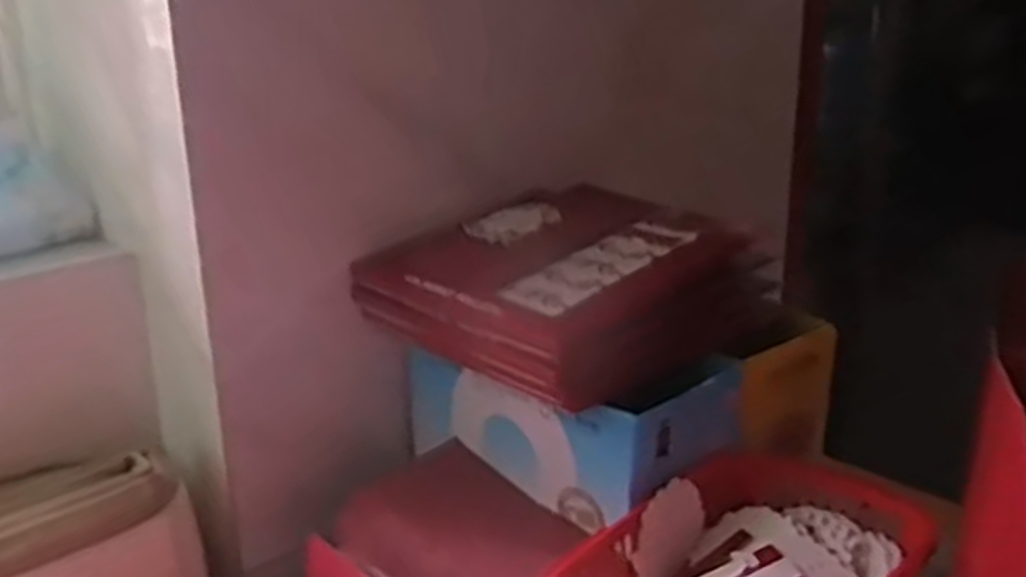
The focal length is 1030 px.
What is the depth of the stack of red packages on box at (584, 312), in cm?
71.7
